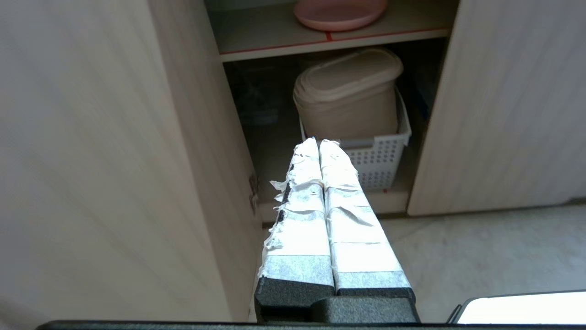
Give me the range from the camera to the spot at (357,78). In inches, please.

Approximately 25.7 inches.

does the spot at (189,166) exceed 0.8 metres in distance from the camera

No

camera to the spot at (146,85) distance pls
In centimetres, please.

34.6 centimetres, roughly.

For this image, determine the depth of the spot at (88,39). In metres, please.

It's roughly 0.273 metres from the lens.

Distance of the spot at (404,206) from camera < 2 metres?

Yes

